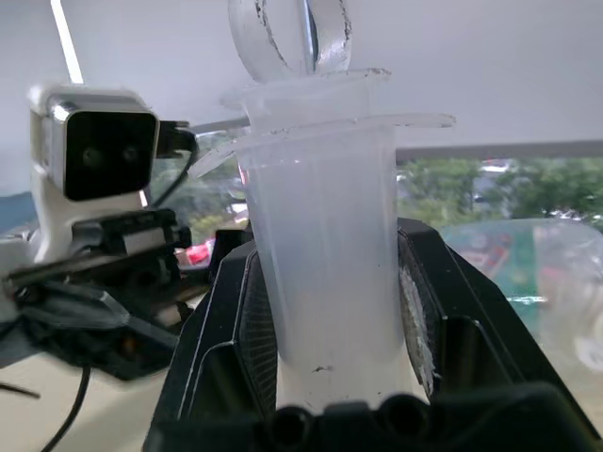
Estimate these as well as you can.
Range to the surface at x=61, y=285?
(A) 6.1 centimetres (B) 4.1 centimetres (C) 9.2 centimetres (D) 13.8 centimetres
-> D
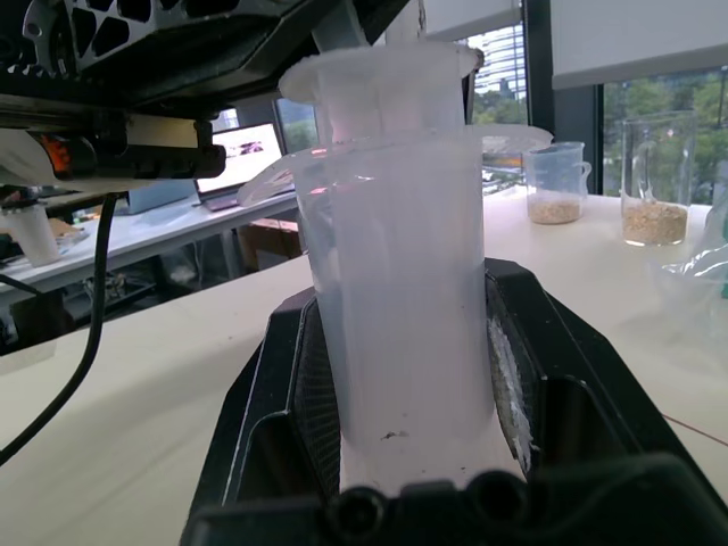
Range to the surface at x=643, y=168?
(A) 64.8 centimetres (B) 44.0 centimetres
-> B
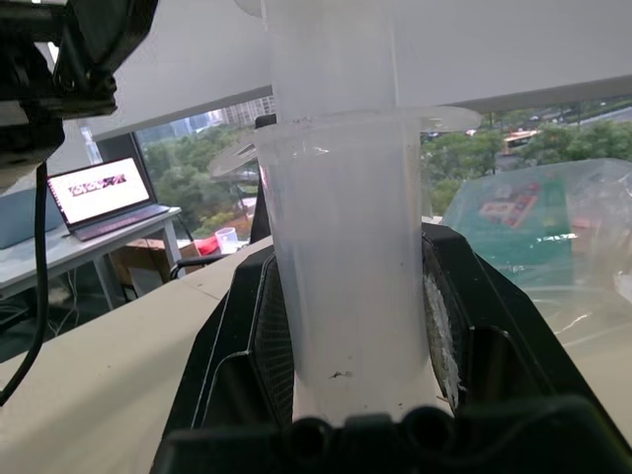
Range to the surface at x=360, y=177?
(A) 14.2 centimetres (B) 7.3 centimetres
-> B
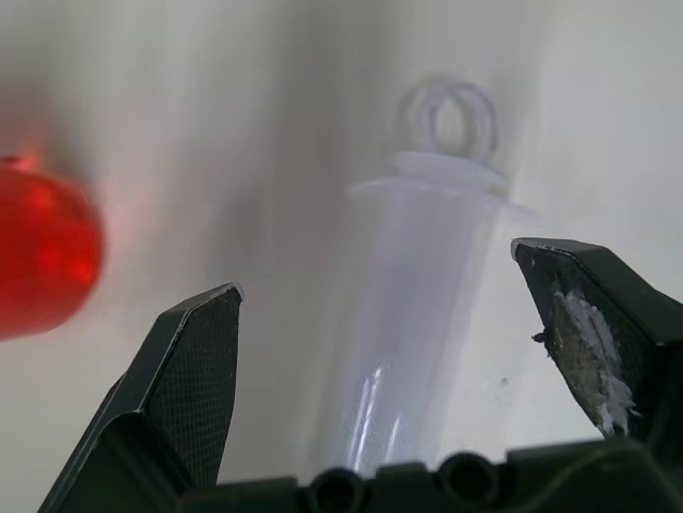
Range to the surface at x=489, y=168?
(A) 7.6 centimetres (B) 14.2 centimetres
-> B
